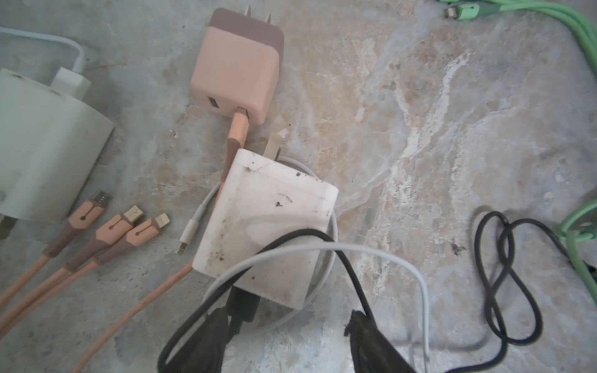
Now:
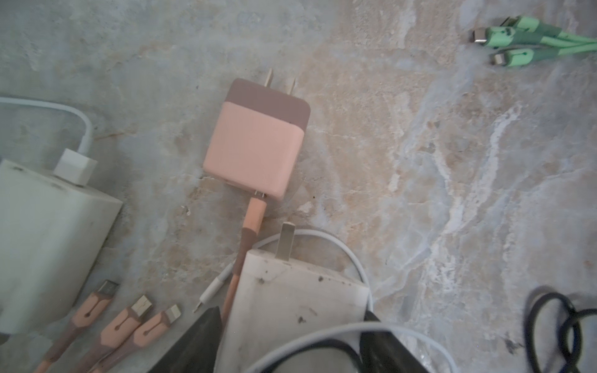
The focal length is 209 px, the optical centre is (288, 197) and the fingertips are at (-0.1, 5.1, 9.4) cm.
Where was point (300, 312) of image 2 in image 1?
[278, 198]
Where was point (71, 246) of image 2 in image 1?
[69, 147]
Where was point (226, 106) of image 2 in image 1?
[209, 30]
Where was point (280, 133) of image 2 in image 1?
[259, 53]
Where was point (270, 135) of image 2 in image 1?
[249, 55]
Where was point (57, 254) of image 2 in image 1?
[56, 152]
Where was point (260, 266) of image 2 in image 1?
[248, 158]
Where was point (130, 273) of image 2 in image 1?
[122, 187]
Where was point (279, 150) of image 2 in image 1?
[257, 69]
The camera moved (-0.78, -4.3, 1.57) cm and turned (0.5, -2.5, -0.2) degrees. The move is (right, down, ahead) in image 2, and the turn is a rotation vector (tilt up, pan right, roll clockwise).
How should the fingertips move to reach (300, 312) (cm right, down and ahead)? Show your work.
Same point in image 1: (278, 198)
Lens distortion: small
With the camera's turn undone = (278, 198) rotated by (-0.5, 2.5, 0.2) degrees = (287, 200)
Parallax in y = 200 − 312 = -112 px
Pixels from centre = 200 − 197 = 3 px
Depth = (focal length × move down − pixels from centre × move ahead) ÷ parallax = (209 × (-4.3) − 3 × 1.57) ÷ (-112) = (-898.7 − 4.71) ÷ (-112) = -903.41 ÷ (-112) = 8.1 cm
Right of the camera ≈ 0.5 cm
Down from the camera ≈ 4.2 cm
Offset = (right, down, depth) − fingertips = (0.5, 4.2, 8.1) − (-0.1, 5.1, 9.4) = (0.6, -0.9, -1.3) cm
Between the fingers? maybe
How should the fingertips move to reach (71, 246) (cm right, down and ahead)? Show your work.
Same point in image 1: (69, 147)
Lens distortion: small
With the camera's turn undone = (69, 147) rotated by (-0.5, 2.5, 0.2) degrees = (88, 150)
Parallax in y = 150 − 246 = -96 px
Pixels from centre = 150 − 197 = -47 px
Depth = (focal length × move down − pixels from centre × move ahead) ÷ parallax = (209 × (-4.3) − (-47) × 1.57) ÷ (-96) = (-898.7 − (-73.79)) ÷ (-96) = -824.91 ÷ (-96) = 8.6 cm
Right of the camera ≈ -8.9 cm
Down from the camera ≈ 1.8 cm
Offset = (right, down, depth) − fingertips = (-8.9, 1.8, 8.6) − (-0.1, 5.1, 9.4) = (-8.8, -3.3, -0.8) cm
Between the fingers? no
